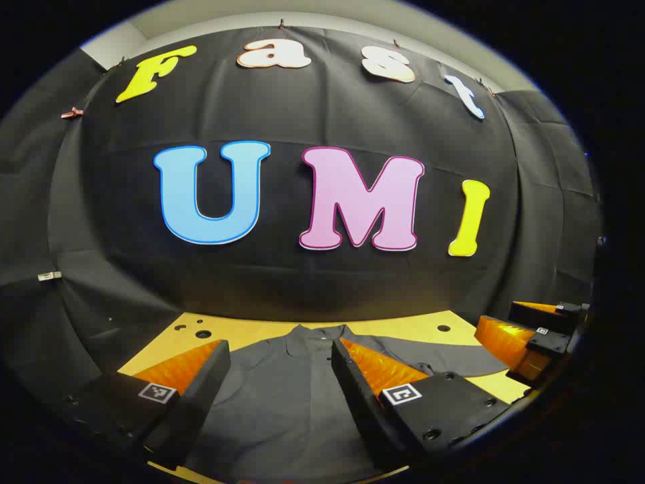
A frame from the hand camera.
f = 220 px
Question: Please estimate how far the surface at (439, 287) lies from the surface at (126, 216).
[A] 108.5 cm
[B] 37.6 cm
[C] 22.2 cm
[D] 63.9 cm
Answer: A

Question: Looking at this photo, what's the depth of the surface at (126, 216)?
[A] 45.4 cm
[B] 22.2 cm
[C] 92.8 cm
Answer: A

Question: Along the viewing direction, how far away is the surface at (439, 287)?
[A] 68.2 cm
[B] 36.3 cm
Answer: A

